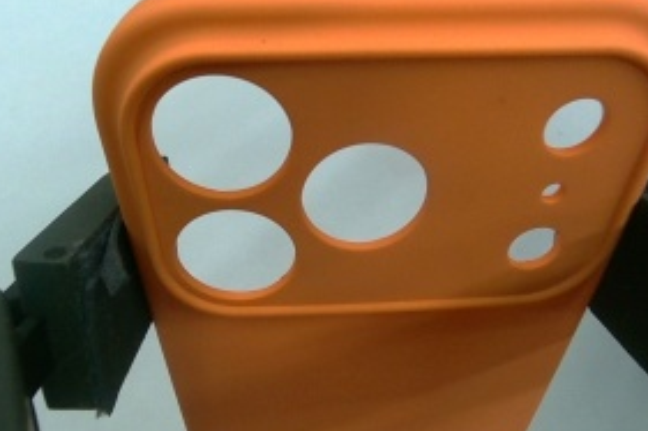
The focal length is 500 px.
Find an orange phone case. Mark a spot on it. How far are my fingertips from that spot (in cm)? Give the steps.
Where the fingertips would meet: pixel (359, 208), depth ≈ 11.2 cm
Orange phone case: pixel (386, 358), depth ≈ 8.0 cm
Ahead = object depth − fingertip depth = 8.0 − 11.2 = -3.2 cm
Right of the fingertips ≈ 0.1 cm
Down from the fingertips ≈ 2.2 cm
Distance = √(ahead² + right² + down²) = √((-3.2)² + 0.1² + 2.2²) = 3.9 cm
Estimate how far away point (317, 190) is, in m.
0.25
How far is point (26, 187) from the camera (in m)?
0.22
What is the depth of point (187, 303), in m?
0.07
